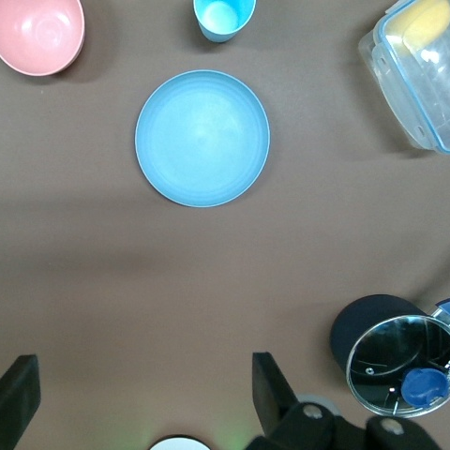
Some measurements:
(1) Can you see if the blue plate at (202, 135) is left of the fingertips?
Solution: no
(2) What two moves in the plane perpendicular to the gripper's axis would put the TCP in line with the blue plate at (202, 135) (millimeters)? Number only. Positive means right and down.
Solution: 63, -152
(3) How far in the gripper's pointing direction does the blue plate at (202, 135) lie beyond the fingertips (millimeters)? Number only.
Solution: 408
